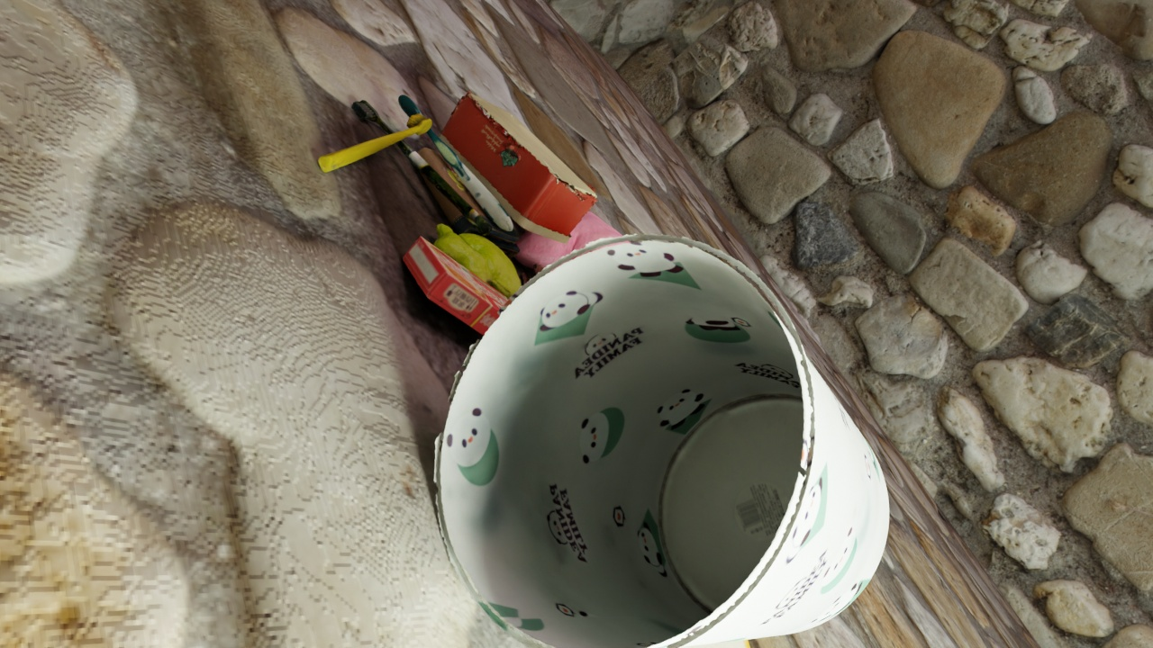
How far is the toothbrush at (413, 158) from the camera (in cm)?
77.1
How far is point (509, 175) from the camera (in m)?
0.80
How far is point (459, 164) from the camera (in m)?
0.80
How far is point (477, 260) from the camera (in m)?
0.73
